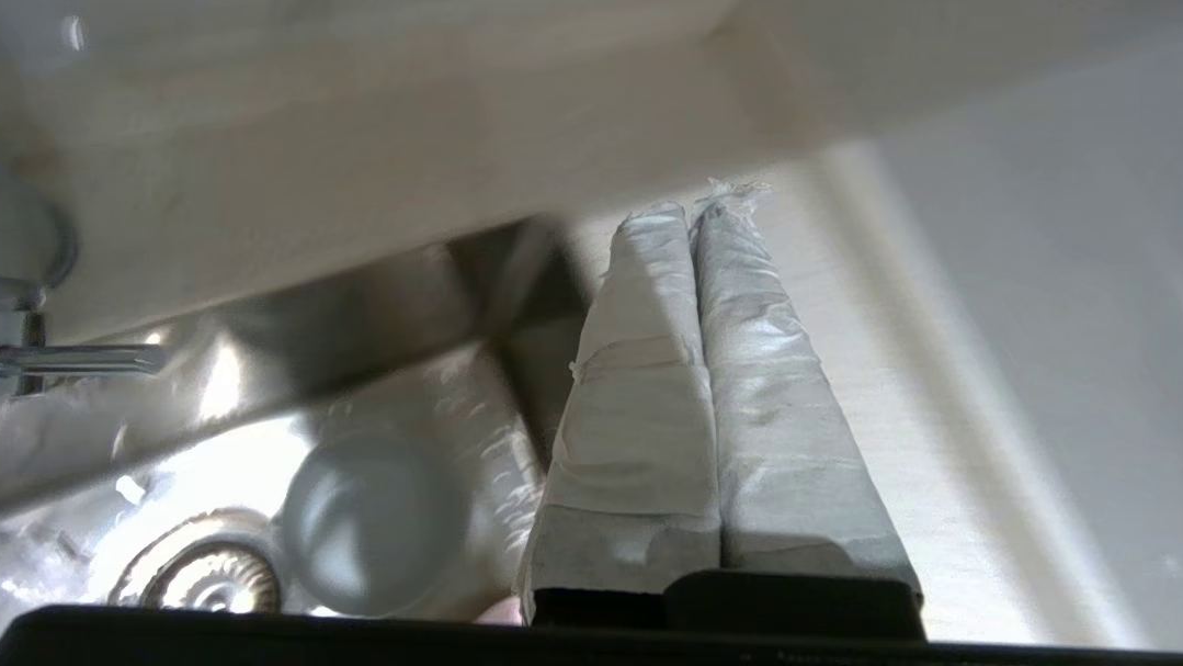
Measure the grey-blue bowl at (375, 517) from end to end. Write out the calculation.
Physical size ≈ 13.2 cm
Edges: (344, 436), (410, 605)
Size in the image = √((410 − 344)² + (605 − 436)²) = 181 px
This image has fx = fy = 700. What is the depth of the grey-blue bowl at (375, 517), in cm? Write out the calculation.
Depth = focal length × physical size ÷ size in the image = 700 × 13.2 ÷ 181 = 51.0 cm
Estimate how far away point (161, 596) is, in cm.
46.3
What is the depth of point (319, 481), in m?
0.51
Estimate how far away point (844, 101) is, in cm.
44.5
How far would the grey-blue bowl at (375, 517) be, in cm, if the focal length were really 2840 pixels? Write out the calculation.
Depth = focal length × physical size ÷ size in the image = 2840 × 13.2 ÷ 181 = 207.1 cm
